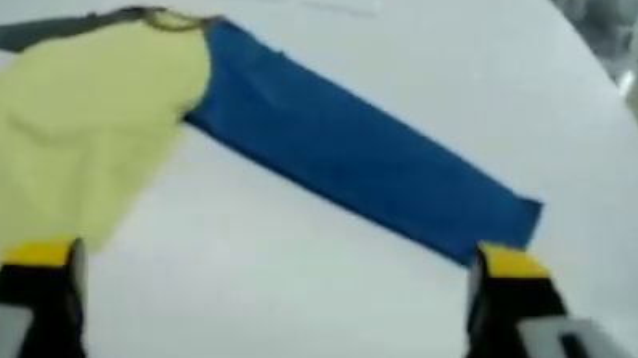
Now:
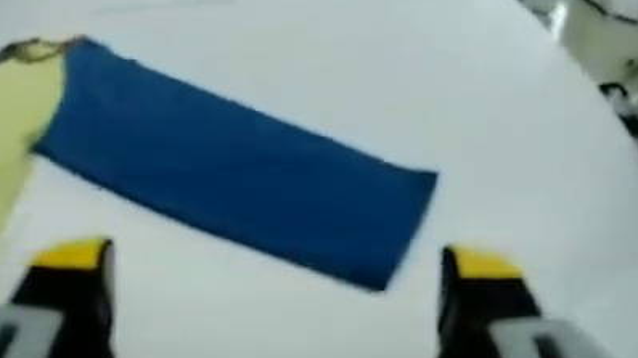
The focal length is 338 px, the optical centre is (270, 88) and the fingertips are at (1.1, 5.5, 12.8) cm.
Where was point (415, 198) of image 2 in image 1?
[524, 222]
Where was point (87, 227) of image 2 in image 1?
[251, 205]
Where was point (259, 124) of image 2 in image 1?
[407, 135]
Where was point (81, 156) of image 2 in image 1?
[247, 137]
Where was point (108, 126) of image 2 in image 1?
[267, 111]
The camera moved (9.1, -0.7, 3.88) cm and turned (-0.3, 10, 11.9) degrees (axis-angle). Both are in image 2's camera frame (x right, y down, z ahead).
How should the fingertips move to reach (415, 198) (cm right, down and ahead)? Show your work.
Same point in image 1: (524, 222)
Lens distortion: too large to triangulate
Depth ≈ 19.5 cm
Right of the camera ≈ 9.3 cm
Down from the camera ≈ 7.1 cm
Offset = (right, down, depth) - fingertips = (9.3, 7.1, 19.5) - (1.1, 5.5, 12.8) = (8.2, 1.6, 6.7) cm
Is that point where the fingertips would close? no
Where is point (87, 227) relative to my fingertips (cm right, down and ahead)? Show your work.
Same point in image 1: (251, 205)
Lens distortion: too large to triangulate
Depth ≈ 19.3 cm
Right of the camera ≈ -12.6 cm
Down from the camera ≈ 9.5 cm
Offset = (right, down, depth) - fingertips = (-12.6, 9.5, 19.3) - (1.1, 5.5, 12.8) = (-13.7, 4.0, 6.5) cm
Is that point where the fingertips would close? no
